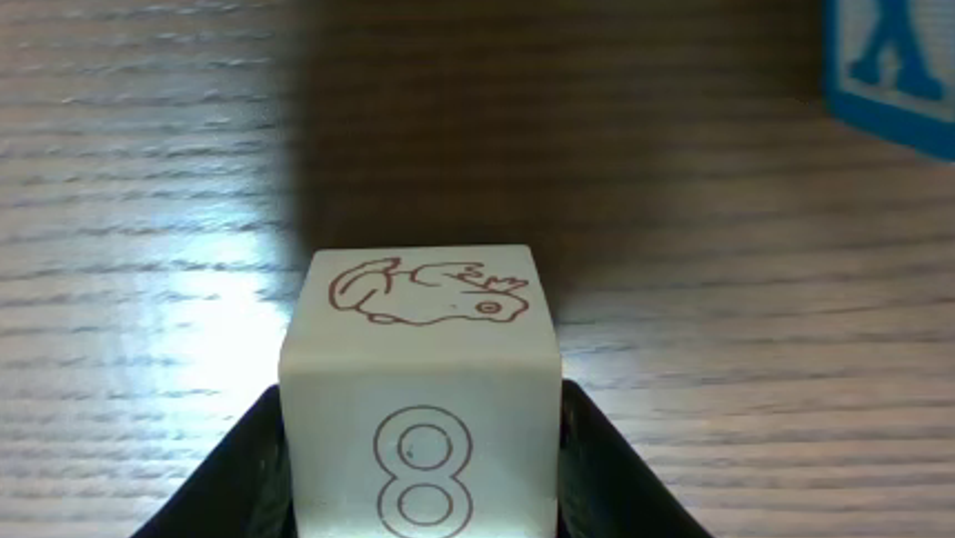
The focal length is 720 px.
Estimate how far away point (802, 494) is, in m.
0.114
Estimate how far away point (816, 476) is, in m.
0.113
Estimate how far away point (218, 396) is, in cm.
11.2
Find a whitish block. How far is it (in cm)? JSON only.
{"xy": [420, 361], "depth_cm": 7.5}
